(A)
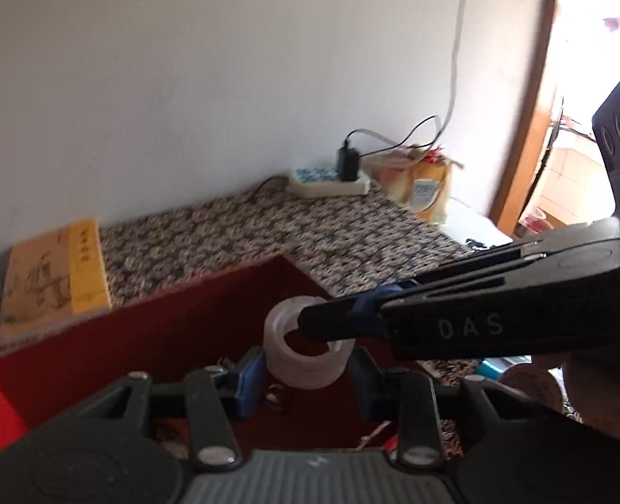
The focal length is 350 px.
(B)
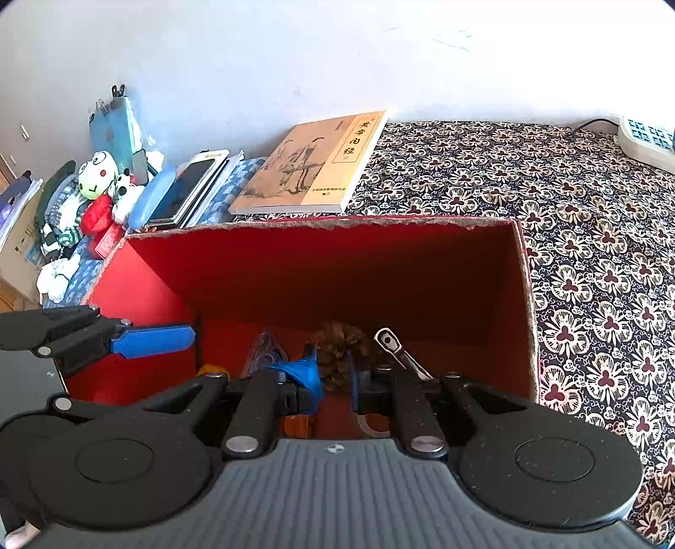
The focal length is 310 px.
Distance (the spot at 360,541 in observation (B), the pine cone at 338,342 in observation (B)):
0.17 m
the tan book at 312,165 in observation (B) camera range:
0.42 m
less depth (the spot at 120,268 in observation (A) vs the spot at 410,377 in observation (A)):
the spot at 410,377 in observation (A)
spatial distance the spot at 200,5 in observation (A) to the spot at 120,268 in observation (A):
0.44 m
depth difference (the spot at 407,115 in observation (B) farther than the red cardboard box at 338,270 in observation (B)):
0.28 m
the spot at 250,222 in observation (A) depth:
0.60 m
